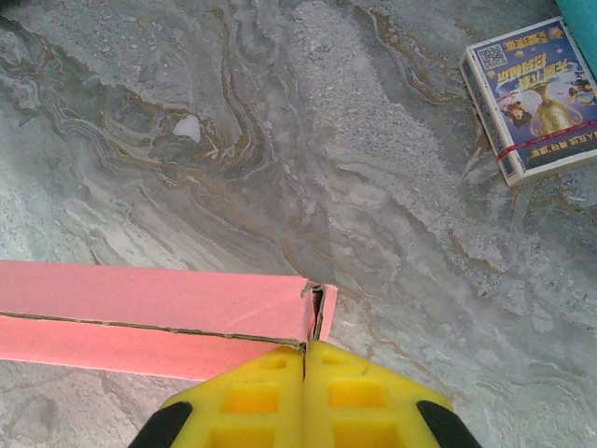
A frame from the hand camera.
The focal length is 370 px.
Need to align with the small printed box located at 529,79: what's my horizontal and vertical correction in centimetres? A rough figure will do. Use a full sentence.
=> In the wrist camera view, aligning the jaws with the small printed box located at 529,79 takes a move of 14 cm right and 6 cm up.
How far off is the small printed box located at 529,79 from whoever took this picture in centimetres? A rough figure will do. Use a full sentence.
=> In camera coordinates, the small printed box located at 529,79 has a depth of 21 cm.
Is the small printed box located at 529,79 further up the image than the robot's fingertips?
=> Yes.
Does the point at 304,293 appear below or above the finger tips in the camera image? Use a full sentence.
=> The point at 304,293 appears above the finger tips in the camera image.
